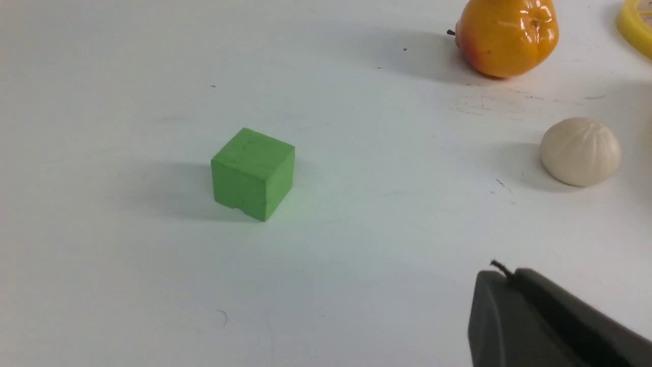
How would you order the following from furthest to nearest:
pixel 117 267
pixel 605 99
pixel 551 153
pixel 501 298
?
1. pixel 605 99
2. pixel 551 153
3. pixel 117 267
4. pixel 501 298

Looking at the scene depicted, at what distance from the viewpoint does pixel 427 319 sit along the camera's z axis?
0.746 ft

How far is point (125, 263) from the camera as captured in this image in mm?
228

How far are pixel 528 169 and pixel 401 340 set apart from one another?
0.172 metres

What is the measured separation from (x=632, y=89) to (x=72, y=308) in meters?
0.479

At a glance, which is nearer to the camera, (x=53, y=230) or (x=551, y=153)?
(x=53, y=230)

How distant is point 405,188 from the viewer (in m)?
0.293

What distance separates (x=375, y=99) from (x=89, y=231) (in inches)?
8.72

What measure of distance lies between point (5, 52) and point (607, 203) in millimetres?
443

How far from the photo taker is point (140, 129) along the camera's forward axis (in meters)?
0.300

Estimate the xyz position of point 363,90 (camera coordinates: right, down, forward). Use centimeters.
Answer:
(2.8, -7.9, 36.9)

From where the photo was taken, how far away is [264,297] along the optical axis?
224 mm

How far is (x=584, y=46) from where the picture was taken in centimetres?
48.4

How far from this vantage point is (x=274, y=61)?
1.255 feet

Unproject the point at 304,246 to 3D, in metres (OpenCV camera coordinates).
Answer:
(-0.013, 0.031, 0.249)

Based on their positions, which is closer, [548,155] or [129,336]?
[129,336]

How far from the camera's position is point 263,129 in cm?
31.7

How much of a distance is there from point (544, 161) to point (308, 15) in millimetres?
262

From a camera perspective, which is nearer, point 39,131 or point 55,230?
point 55,230

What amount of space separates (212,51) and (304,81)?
0.082 metres

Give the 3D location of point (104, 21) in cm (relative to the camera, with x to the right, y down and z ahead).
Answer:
(-19.0, -14.2, 39.2)

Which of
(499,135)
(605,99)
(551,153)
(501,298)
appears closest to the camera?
(501,298)

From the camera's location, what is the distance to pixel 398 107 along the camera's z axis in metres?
0.358
